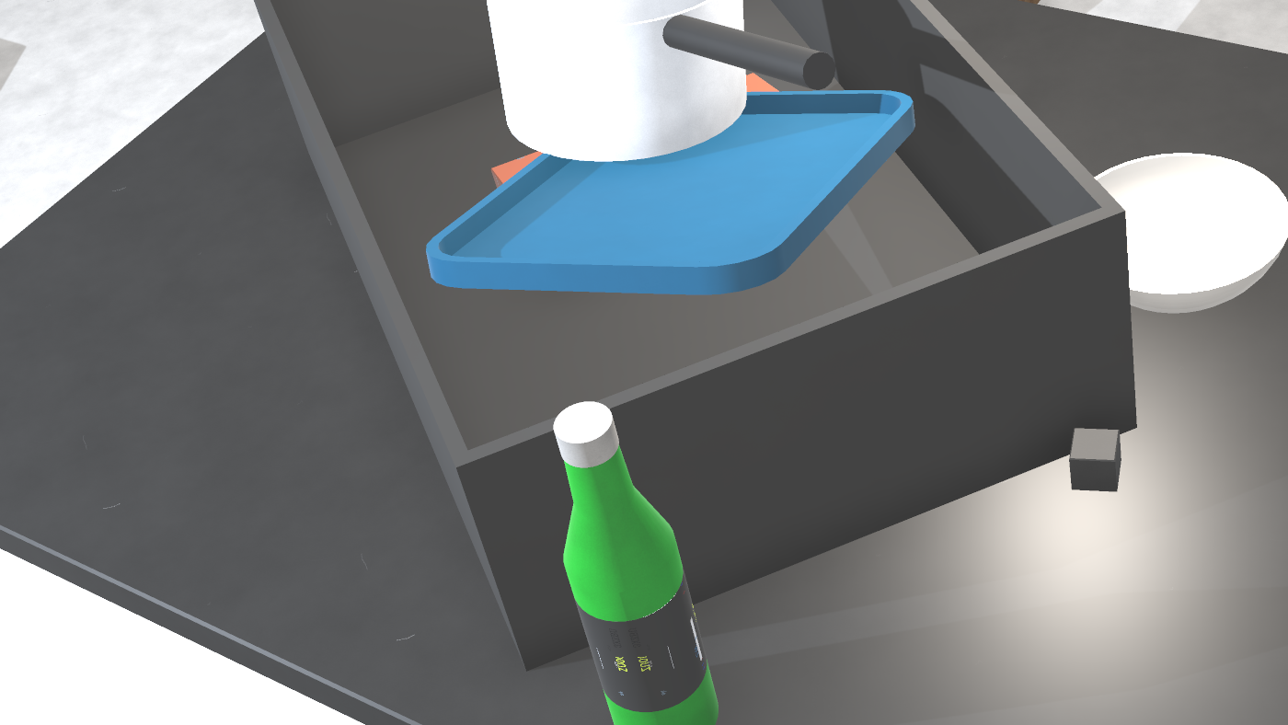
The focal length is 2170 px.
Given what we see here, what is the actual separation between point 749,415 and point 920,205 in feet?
1.20

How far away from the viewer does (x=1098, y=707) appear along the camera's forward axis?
117.5cm

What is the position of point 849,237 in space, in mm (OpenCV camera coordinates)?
(143, -87, 1509)

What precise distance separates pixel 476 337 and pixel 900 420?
14.54 inches

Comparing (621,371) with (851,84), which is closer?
(621,371)

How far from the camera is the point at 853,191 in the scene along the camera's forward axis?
131.7 cm

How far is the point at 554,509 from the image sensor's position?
47.37 inches

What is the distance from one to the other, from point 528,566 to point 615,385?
24.4 cm

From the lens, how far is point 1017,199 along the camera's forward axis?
1.35 m

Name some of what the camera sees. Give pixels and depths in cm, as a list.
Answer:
- tray (680, 204): 134.2 cm
- bottle (629, 583): 111.4 cm

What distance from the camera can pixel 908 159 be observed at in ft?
5.08

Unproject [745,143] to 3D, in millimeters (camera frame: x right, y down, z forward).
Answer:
(67, -145, 1435)

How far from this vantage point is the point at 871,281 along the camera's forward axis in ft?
4.82

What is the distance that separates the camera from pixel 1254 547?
4.060 ft

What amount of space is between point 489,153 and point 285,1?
0.19m

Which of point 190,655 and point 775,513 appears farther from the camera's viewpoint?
point 190,655

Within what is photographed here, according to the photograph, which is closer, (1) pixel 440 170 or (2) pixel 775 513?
(2) pixel 775 513

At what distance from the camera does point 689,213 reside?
132.4cm
